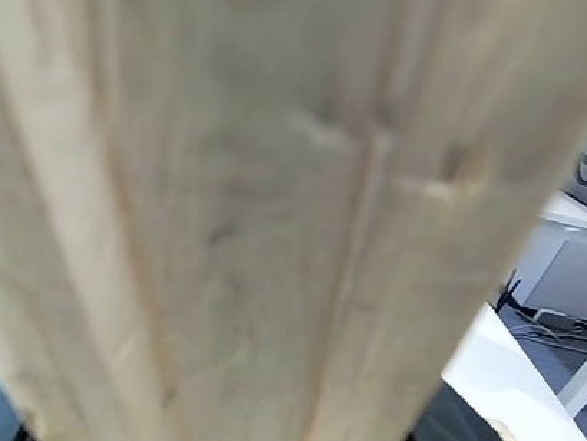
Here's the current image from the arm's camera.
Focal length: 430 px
### How far away does point column 94, row 204 sit from the point where this was shot?
1.5 inches

### What depth would a depth sensor at the camera report for point column 494, row 111?
1.6 inches

### From this vantage point, how far off is the tilted pale wooden leg at pixel column 228, row 217?
1.6 inches

